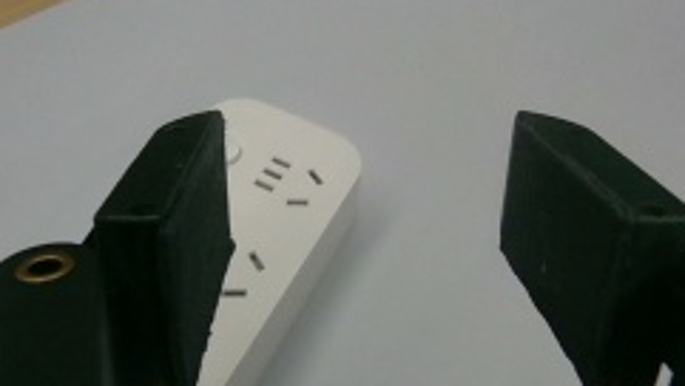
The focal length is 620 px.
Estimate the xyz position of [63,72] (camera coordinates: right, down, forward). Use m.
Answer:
(-0.137, -0.059, 0.298)

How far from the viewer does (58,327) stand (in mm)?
64

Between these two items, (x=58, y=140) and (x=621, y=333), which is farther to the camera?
(x=58, y=140)

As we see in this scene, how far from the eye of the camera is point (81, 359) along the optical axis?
2.38 inches

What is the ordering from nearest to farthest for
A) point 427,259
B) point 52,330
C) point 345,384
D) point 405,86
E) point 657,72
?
point 52,330
point 345,384
point 427,259
point 405,86
point 657,72

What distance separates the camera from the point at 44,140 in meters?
0.272

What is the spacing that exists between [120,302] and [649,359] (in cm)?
7.0

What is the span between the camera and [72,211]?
25.0cm

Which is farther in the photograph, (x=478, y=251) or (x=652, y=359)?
(x=478, y=251)

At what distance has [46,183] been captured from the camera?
0.846ft

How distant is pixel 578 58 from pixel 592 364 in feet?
0.947

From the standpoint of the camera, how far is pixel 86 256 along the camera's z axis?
0.076 metres

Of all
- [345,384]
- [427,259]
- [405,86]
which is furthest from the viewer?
[405,86]

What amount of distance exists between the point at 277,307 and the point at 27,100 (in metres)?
0.173

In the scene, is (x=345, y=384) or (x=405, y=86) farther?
(x=405, y=86)

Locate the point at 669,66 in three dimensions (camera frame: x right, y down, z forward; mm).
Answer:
(178, -69, 340)

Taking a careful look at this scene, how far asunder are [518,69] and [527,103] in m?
0.025

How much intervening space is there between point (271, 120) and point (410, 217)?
72 mm

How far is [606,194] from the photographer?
82 millimetres

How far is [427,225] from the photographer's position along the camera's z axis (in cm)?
26.2

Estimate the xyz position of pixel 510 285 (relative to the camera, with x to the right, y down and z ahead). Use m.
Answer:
(0.066, 0.037, 0.247)

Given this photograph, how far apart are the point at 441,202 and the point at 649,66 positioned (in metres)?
0.159

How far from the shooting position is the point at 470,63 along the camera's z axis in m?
0.329
